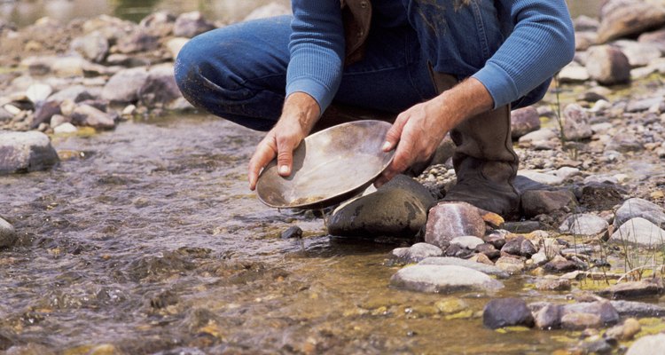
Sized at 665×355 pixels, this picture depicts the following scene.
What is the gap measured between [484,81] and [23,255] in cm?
154

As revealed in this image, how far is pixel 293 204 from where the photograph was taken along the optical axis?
8.99 ft

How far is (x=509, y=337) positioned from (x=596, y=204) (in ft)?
4.33

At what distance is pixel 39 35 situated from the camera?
924cm

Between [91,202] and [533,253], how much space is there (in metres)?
1.86

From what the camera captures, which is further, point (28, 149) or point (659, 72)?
point (659, 72)

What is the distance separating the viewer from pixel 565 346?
1915mm

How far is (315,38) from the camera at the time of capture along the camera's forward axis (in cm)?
315

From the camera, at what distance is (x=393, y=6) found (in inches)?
125

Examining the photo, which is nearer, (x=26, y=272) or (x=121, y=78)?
(x=26, y=272)

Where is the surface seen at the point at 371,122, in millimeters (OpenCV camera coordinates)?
(128, -177, 2939)

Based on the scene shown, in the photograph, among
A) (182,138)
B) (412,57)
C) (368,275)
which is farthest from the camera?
(182,138)

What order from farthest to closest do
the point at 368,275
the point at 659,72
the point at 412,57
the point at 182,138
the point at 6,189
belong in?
the point at 659,72
the point at 182,138
the point at 6,189
the point at 412,57
the point at 368,275

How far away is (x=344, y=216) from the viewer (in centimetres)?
295

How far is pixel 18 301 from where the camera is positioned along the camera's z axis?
240cm

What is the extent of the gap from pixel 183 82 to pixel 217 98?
15 centimetres

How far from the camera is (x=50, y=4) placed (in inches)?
527

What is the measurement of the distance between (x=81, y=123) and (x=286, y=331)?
377 cm

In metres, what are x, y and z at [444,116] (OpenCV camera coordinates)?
(0.33, -0.18, 2.64)

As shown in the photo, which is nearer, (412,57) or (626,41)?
(412,57)

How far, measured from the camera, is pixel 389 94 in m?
3.38

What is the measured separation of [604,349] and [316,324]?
0.65 metres

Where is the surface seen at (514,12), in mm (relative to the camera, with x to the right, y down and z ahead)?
(569, -514, 2820)
